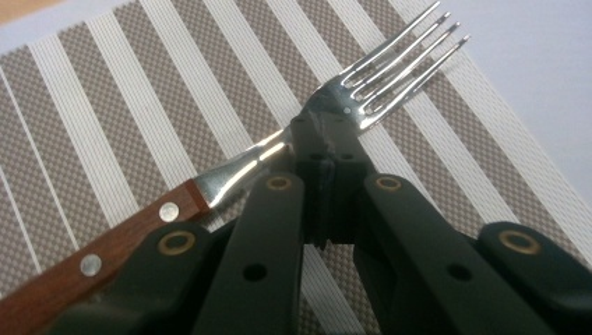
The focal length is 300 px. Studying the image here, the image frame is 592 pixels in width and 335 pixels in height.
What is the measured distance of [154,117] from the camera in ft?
0.37

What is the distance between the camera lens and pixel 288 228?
64mm

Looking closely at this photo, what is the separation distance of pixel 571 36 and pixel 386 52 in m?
0.08

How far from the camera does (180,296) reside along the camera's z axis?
0.05m

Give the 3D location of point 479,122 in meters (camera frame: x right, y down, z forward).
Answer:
(0.071, -0.018, 0.116)

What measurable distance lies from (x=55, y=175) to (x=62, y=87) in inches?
1.34

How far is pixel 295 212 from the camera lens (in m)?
0.07

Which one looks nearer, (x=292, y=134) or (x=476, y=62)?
(x=292, y=134)

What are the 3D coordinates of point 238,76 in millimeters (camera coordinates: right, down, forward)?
(-22, -35, 116)

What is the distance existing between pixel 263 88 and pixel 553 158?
0.374ft

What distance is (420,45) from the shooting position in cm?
12.2

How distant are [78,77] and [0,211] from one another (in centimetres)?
5.3

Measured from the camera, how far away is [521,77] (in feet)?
0.40

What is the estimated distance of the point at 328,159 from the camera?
0.274 feet

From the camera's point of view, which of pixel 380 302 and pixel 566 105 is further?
pixel 566 105

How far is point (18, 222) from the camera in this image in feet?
0.33

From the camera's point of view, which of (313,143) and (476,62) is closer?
(313,143)

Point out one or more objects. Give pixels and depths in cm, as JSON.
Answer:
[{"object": "fork", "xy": [390, 77], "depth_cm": 11.8}, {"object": "brown-and-white striped placemat", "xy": [140, 105], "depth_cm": 11.3}]
